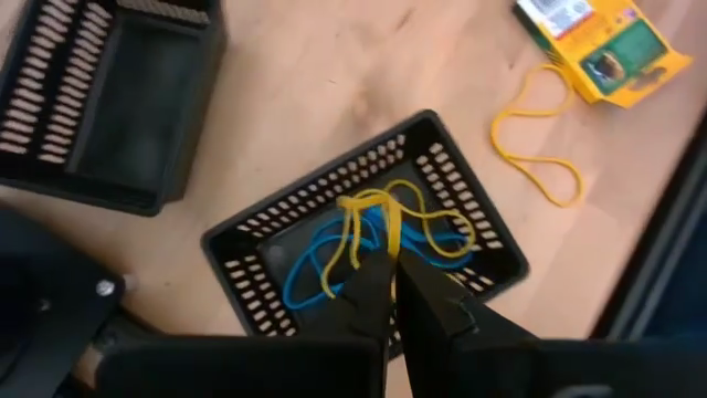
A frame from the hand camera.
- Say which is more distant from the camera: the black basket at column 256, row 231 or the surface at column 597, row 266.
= surface at column 597, row 266
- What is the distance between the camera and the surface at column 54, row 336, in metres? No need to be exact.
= 0.22
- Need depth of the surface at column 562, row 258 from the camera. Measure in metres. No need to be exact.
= 0.26
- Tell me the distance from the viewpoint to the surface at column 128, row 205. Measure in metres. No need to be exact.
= 0.20
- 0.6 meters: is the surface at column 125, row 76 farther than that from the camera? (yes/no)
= No.
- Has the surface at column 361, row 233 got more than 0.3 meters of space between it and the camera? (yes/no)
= No.
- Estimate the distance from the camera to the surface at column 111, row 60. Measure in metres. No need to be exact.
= 0.26
